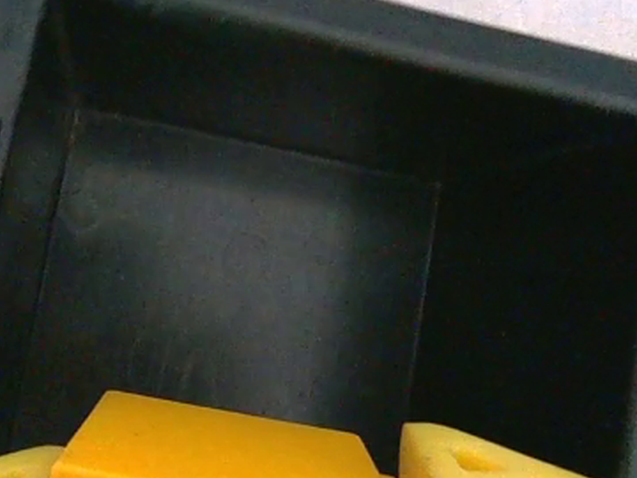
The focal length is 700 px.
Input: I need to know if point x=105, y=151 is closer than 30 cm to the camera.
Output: Yes
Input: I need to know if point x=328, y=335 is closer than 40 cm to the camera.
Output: Yes
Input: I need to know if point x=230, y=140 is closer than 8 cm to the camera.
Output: No
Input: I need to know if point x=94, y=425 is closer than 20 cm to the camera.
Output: Yes
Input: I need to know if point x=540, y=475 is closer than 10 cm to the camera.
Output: Yes
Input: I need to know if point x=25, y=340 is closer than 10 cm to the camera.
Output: No
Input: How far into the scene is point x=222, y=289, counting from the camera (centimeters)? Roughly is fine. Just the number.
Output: 18
